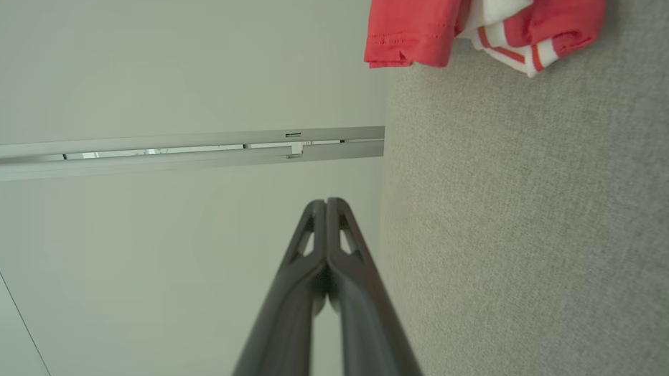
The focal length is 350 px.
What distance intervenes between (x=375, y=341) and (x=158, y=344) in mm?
1063

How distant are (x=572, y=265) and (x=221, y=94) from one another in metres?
0.70

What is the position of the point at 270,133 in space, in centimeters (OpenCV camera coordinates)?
(-14.2, -12.0, 77.9)

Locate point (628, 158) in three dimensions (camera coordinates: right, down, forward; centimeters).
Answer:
(11.6, -1.2, 14.3)

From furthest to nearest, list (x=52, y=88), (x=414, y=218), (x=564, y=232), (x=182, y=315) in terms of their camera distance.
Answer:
(x=182, y=315) > (x=52, y=88) > (x=414, y=218) > (x=564, y=232)

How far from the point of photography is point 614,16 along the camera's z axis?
14.2 cm

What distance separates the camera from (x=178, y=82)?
70.8cm

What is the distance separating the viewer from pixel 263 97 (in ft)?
2.48

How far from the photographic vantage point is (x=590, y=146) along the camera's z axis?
158mm

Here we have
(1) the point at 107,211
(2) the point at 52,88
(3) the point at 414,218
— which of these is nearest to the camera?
(3) the point at 414,218

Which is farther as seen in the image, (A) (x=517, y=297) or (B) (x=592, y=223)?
(A) (x=517, y=297)

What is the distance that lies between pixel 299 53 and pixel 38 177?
61.3 cm

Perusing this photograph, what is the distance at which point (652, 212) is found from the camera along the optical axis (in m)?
0.14

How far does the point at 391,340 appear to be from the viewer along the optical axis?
6.4 centimetres

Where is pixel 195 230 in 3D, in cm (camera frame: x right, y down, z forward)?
(-33.0, 10.2, 82.8)

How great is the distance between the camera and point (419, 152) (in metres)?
0.34

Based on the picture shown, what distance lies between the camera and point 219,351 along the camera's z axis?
3.202ft

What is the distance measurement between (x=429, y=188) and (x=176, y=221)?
2.207 ft

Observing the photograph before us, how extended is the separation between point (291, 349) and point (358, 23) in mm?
756

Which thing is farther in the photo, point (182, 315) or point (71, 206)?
point (182, 315)

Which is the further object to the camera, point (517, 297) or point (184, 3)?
point (184, 3)

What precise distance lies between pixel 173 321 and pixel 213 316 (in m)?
0.10

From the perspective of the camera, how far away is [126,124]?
28.10 inches
